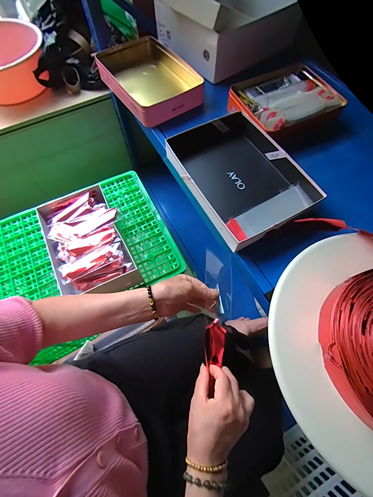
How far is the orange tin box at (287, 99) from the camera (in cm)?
59.3
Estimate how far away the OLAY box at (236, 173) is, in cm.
51.0
